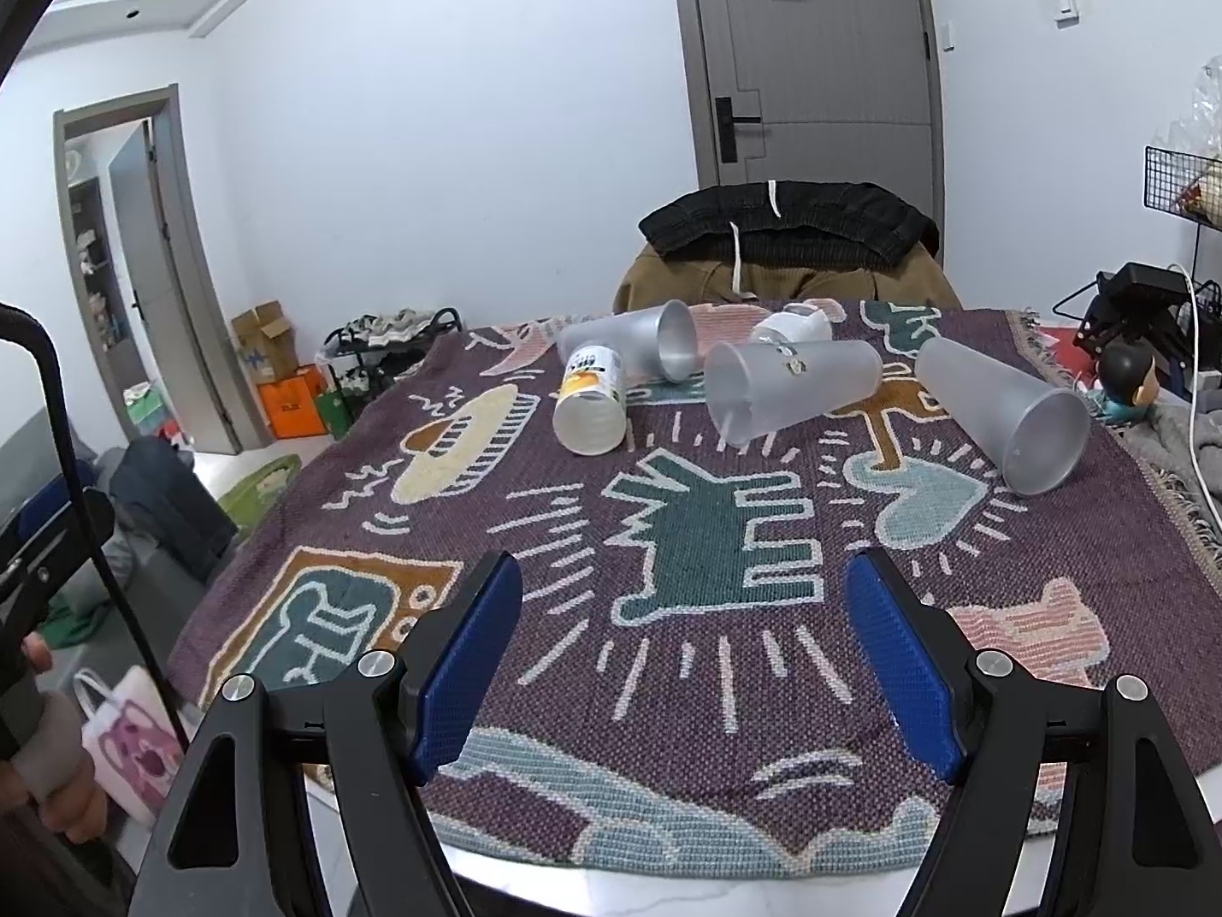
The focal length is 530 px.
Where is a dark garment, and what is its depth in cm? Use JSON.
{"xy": [787, 228], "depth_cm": 80.1}
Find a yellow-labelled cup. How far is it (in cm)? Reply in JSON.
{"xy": [592, 397], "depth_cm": 42.7}
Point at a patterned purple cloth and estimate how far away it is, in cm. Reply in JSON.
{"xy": [522, 541], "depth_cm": 36.2}
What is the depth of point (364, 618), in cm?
29.9
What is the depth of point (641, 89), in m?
1.539
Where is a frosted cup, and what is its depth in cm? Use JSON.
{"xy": [1005, 414], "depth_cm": 32.4}
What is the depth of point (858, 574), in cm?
11.1
